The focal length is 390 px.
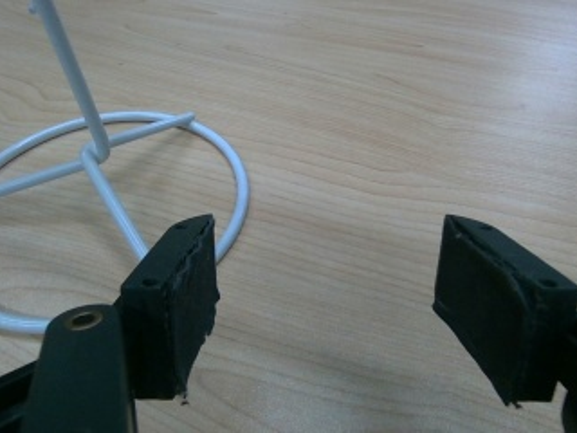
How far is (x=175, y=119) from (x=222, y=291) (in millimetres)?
106

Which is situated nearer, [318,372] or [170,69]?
[318,372]

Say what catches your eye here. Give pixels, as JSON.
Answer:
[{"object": "base ring", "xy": [92, 224]}]

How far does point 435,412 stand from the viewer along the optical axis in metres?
0.125

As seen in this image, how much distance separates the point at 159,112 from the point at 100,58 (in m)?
0.094

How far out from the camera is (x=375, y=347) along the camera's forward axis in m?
0.140

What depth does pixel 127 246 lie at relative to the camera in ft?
0.553

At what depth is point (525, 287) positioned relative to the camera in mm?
68

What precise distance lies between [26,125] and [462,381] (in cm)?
25.4

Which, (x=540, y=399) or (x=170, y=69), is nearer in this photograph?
(x=540, y=399)

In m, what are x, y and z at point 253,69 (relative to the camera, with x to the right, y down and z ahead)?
(-0.024, -0.101, 0.270)

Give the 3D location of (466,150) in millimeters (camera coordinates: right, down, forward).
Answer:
(98, -36, 214)

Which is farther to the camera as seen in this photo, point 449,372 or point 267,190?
point 267,190

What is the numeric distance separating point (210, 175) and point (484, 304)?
148 mm

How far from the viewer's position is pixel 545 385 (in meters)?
0.070

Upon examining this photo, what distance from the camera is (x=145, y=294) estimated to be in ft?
0.220

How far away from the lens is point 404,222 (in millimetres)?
179

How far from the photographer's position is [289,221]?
0.587 feet
